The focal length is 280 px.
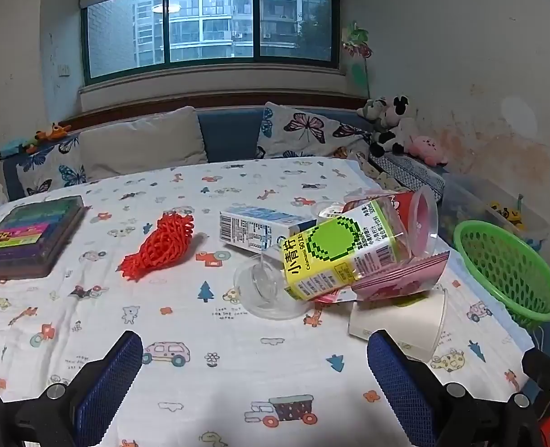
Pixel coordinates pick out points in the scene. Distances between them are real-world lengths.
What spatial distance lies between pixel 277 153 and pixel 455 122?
3.015ft

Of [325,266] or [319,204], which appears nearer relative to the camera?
[325,266]

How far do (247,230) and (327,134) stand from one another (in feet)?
3.762

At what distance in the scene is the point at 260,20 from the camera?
1.762 meters

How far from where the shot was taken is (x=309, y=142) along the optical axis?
1.313 metres

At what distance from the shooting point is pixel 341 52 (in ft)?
6.426

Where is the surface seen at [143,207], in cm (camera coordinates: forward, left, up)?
(47.0, 24.0, 3.3)

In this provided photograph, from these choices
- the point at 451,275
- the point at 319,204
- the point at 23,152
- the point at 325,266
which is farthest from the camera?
the point at 23,152

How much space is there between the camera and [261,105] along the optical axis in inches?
59.66

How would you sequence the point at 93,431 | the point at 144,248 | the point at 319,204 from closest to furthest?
the point at 93,431
the point at 144,248
the point at 319,204

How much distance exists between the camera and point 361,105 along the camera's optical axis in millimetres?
1733

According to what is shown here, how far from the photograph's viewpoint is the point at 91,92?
1.558 meters

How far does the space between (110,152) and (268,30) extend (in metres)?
1.580

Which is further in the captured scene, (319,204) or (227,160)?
(227,160)

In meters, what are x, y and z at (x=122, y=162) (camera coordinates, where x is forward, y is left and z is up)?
(1.094, 0.673, 0.292)

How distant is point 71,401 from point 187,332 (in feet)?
0.668

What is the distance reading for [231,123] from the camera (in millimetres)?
1315

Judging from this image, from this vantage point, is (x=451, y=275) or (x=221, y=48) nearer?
(x=451, y=275)

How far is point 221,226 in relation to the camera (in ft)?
1.149

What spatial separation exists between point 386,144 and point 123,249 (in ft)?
4.510

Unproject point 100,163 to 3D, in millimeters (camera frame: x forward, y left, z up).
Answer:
(1069, 783, 296)

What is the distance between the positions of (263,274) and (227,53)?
2.115 metres

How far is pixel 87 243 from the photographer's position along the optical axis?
1.230ft
